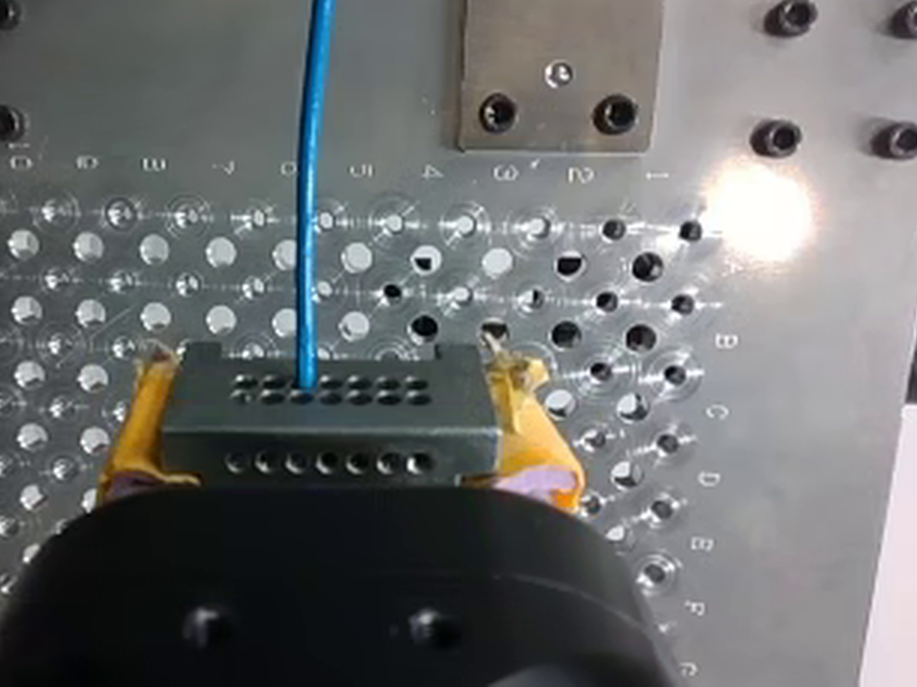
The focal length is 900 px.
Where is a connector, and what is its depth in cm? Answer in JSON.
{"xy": [325, 406], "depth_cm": 11.6}
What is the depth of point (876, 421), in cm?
26.7
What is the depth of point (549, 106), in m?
0.24
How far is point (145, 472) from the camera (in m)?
0.11
